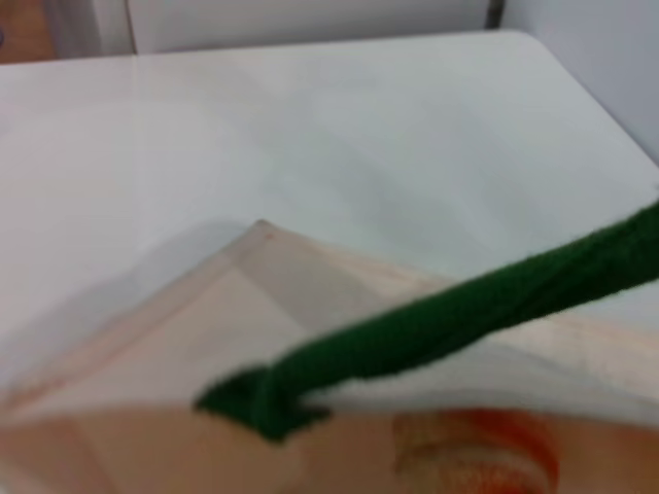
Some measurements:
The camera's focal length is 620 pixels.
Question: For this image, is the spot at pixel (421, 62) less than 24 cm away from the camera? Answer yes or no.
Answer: No

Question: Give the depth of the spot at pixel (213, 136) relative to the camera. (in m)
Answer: 0.473 m

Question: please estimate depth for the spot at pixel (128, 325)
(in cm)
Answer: 34.5 cm

